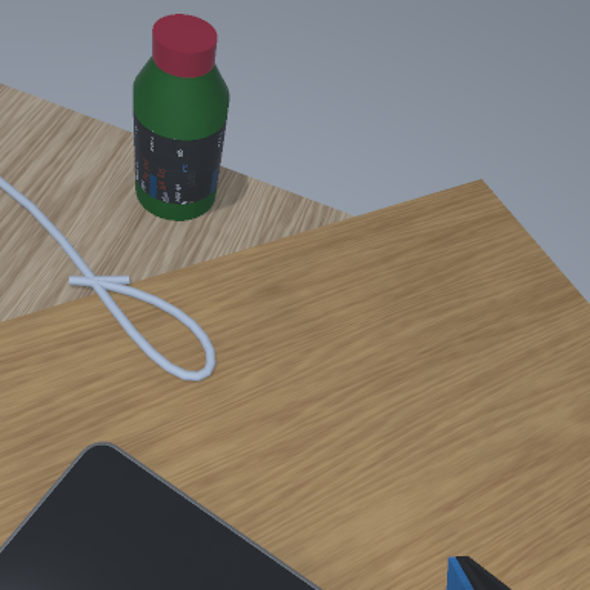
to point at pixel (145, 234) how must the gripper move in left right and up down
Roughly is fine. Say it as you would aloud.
Left sixty millimetres; up seventy-four millimetres
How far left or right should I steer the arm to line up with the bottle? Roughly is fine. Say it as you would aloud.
Left thirty-three millimetres
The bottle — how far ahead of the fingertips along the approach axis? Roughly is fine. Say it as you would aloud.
One hundred sixty-four millimetres
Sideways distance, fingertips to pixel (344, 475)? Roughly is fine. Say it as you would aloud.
Right forty-seven millimetres
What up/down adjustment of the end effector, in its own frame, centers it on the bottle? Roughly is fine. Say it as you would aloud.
Up one hundred thirty millimetres
